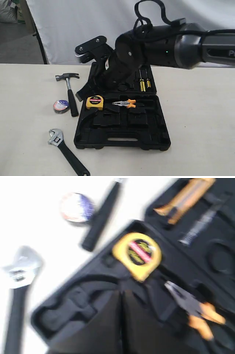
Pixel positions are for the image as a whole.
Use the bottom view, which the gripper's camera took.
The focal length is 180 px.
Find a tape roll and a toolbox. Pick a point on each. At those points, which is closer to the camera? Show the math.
Tape roll: pixel (76, 206), depth ≈ 30.9 cm
Toolbox: pixel (66, 313), depth ≈ 23.6 cm
Depths: 23.6 < 30.9
Closer: toolbox
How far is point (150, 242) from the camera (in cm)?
27.3
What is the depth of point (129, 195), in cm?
33.0
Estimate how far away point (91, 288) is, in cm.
25.5
